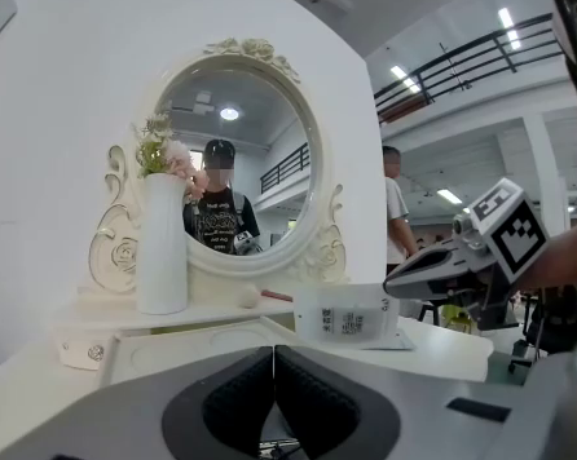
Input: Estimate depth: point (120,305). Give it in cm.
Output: 27.0
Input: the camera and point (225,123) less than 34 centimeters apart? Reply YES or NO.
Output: NO.
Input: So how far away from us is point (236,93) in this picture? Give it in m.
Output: 0.500
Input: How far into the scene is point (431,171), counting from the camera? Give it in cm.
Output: 341.0
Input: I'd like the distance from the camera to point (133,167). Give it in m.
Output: 0.321
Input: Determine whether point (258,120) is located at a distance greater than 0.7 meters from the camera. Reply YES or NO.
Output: NO.
